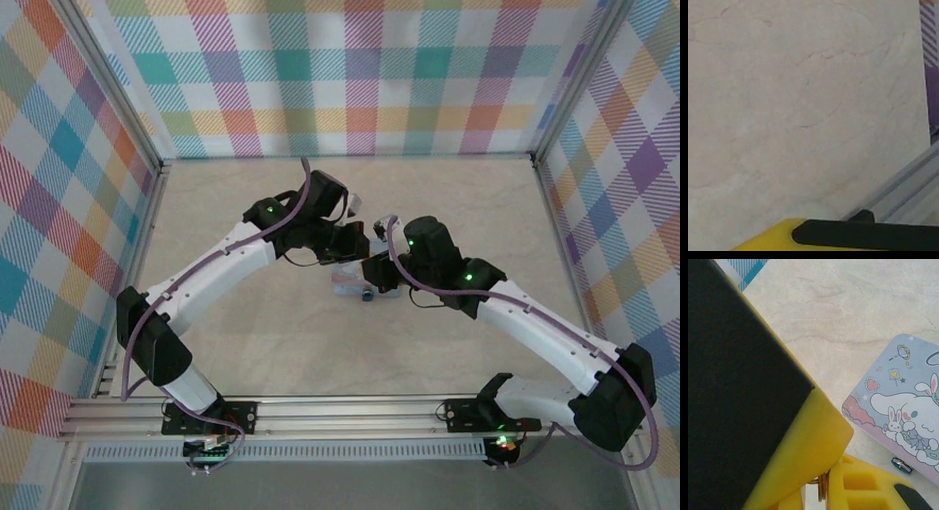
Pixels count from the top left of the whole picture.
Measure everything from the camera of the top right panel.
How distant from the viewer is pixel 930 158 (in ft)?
2.230

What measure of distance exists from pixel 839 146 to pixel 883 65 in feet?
0.372

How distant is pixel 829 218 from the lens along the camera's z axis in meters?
0.520

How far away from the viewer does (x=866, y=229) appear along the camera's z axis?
10.8 cm

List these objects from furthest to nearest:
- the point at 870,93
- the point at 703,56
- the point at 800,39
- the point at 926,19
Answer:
the point at 926,19 > the point at 870,93 > the point at 800,39 > the point at 703,56

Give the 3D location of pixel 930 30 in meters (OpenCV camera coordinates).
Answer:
(0.154, -0.128, 0.686)

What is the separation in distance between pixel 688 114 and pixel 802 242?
0.903ft

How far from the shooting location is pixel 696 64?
1.185 ft

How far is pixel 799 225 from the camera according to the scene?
0.353ft

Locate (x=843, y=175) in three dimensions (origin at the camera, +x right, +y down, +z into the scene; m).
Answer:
(0.030, 0.053, 0.531)

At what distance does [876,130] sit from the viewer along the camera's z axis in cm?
57.0

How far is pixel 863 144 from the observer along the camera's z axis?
55.3 cm

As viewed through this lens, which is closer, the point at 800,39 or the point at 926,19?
the point at 800,39

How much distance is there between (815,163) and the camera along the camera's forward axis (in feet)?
1.611

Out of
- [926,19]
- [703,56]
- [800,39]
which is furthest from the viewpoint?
[926,19]

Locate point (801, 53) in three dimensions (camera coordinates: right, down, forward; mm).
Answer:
(-12, -68, 456)

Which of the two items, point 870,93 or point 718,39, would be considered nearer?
point 718,39

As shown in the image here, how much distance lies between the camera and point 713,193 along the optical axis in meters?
0.391

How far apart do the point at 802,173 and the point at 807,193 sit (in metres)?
0.022

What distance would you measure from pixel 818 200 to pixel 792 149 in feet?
0.233

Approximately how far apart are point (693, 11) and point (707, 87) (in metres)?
0.061

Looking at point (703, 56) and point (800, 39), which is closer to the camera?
point (703, 56)

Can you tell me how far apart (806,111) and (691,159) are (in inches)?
5.54
